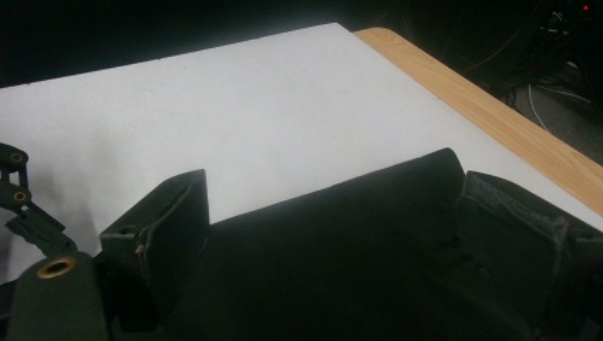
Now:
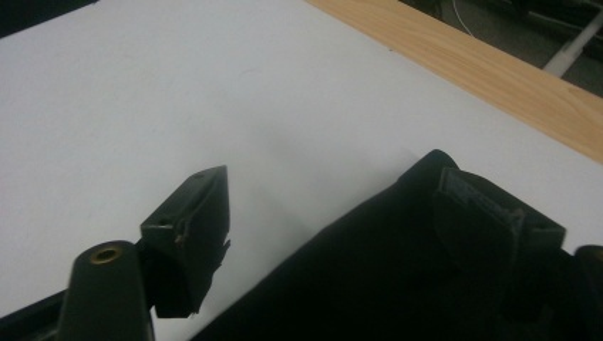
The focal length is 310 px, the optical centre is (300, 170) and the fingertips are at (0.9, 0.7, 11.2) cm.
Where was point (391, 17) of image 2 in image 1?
[447, 83]
